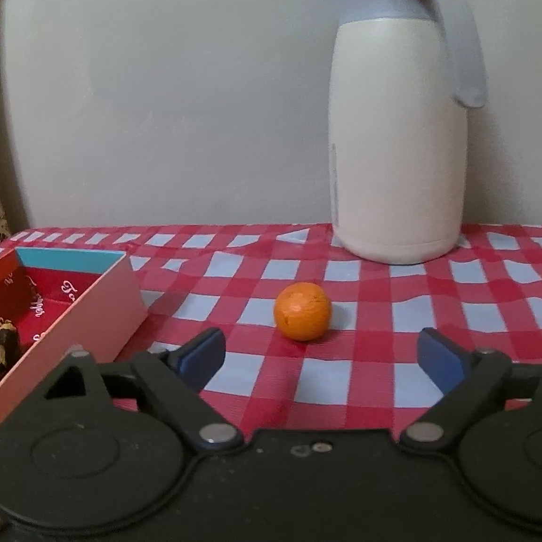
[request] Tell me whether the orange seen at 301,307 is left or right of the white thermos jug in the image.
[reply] left
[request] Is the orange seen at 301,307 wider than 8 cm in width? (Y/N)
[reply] N
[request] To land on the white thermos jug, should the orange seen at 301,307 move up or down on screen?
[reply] up
